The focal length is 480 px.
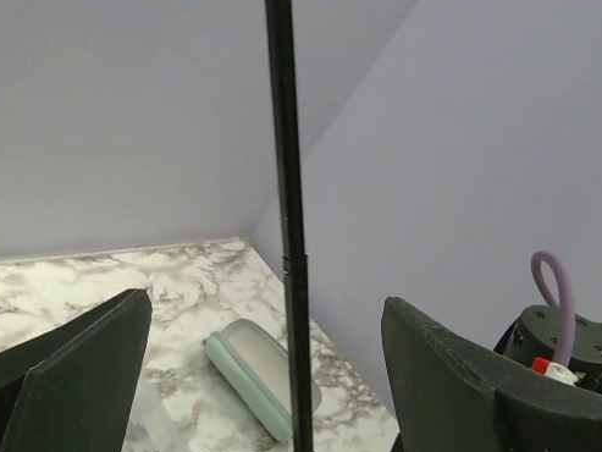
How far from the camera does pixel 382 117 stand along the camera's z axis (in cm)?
89.7

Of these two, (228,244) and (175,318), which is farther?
(228,244)

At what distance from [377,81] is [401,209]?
24.0 centimetres

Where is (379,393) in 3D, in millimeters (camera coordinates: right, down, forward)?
(150, 324, 911)

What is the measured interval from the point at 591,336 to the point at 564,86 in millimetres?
564

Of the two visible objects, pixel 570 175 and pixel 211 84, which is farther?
pixel 570 175

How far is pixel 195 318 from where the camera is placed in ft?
2.475

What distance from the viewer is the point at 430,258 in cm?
86.5

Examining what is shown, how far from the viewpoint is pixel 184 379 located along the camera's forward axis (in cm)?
64.6

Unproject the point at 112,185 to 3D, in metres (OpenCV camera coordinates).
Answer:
(-0.266, -0.058, 0.668)

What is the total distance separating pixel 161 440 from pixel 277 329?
13.43 inches

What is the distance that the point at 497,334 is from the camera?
811mm

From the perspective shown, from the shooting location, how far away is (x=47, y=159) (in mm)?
563

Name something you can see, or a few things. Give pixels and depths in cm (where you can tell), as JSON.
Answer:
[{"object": "shaft", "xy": [285, 133]}, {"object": "mint-green case", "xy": [248, 378], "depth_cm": 64.8}]

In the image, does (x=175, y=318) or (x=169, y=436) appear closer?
(x=169, y=436)

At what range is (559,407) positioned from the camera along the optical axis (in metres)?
0.065

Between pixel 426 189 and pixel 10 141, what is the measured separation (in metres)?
0.645

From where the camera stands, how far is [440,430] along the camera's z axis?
9.2 cm
